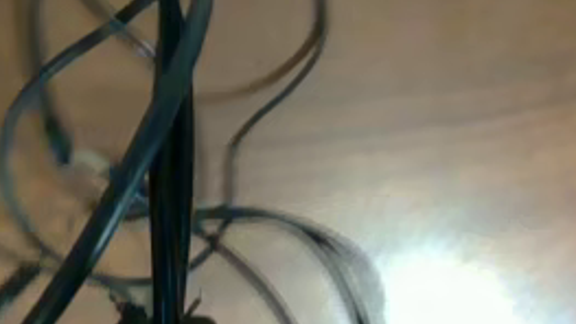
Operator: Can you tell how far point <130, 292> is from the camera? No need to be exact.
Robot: About 359 mm from the camera.
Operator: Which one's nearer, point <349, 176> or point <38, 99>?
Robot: Point <38, 99> is nearer.
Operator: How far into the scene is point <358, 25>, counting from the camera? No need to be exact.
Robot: Roughly 404 mm from the viewpoint.
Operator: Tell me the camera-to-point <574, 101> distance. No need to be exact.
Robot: Somewhere near 472 mm.
